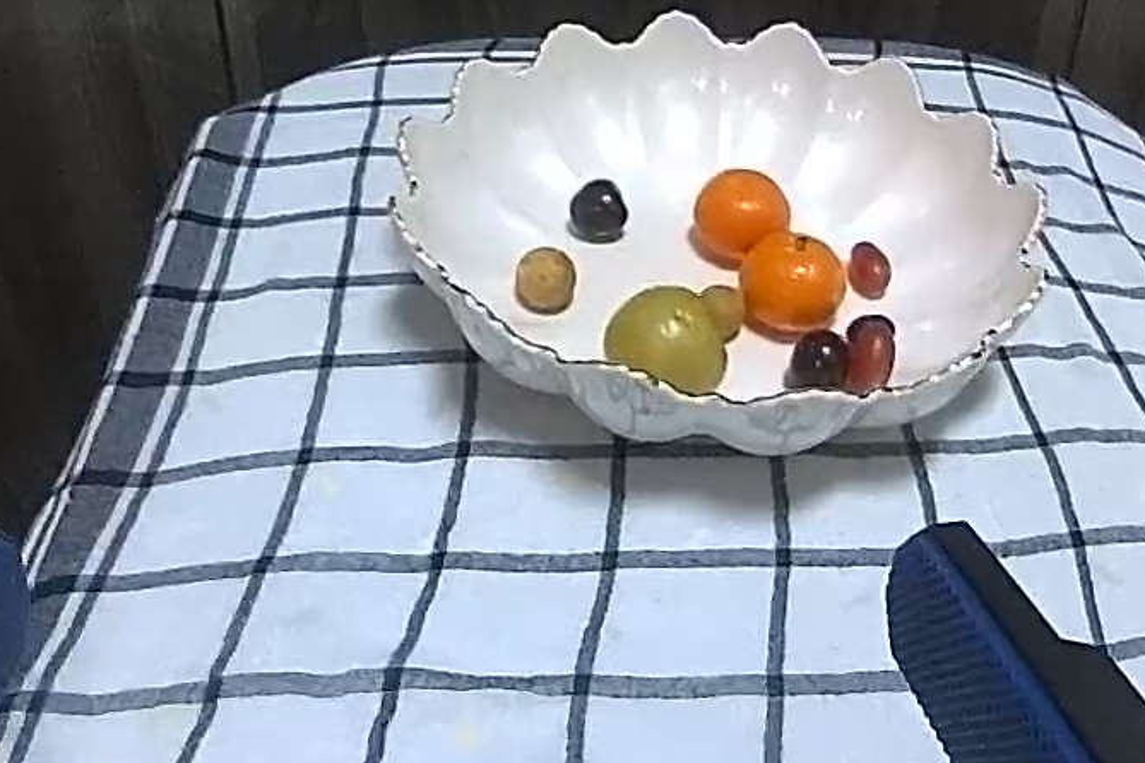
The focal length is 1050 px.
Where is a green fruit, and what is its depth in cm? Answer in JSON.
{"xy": [668, 336], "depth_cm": 38.1}
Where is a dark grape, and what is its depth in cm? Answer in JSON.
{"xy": [599, 207], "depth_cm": 48.6}
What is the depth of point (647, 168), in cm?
53.1
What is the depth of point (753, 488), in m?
0.38
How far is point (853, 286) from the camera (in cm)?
45.8
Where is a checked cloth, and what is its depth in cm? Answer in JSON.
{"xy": [557, 695], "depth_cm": 31.3}
